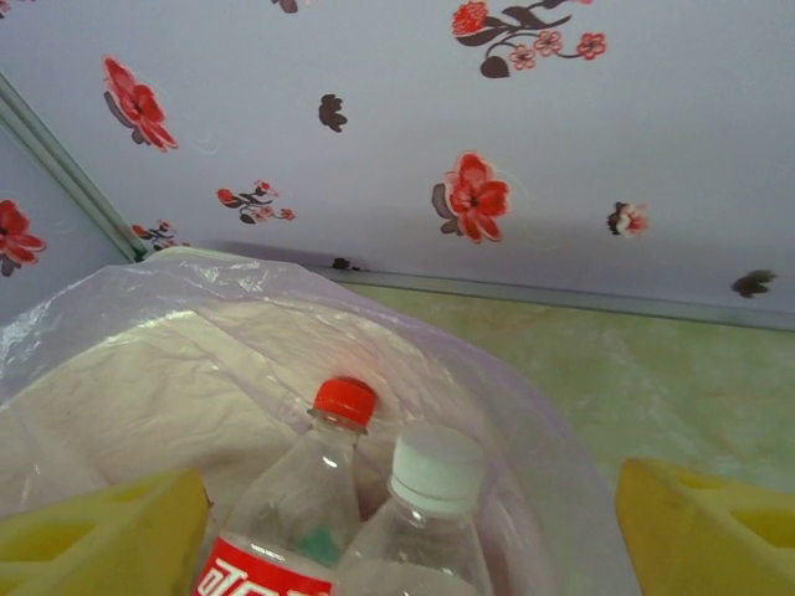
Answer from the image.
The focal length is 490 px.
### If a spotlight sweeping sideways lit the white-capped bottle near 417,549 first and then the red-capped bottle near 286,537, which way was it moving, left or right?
left

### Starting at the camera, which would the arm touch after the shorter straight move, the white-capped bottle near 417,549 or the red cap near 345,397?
the white-capped bottle

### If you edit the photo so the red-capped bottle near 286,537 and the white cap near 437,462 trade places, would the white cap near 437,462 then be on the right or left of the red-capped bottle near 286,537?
left

